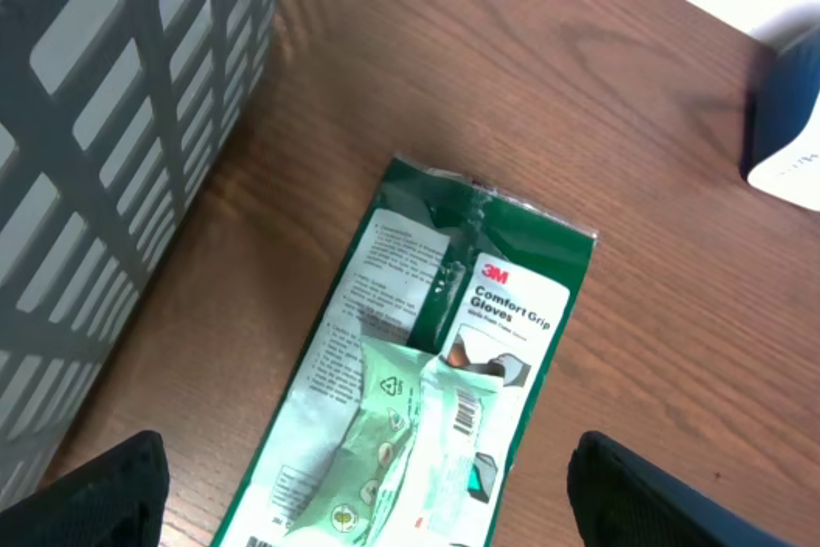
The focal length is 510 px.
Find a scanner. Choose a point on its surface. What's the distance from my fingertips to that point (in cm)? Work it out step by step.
Where the fingertips would meet: pixel (360, 459), depth ≈ 9.5 cm
Scanner: pixel (813, 126), depth ≈ 34.0 cm
Ahead = object depth − fingertip depth = 34.0 − 9.5 = 24.5 cm
Right of the fingertips ≈ 30.6 cm
Down from the fingertips ≈ -13.9 cm
Distance = √(ahead² + right² + down²) = √(24.5² + 30.6² + (-13.9)²) = 41.6 cm
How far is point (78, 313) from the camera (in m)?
0.163
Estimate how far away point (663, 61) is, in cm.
40.6
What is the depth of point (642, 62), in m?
0.400
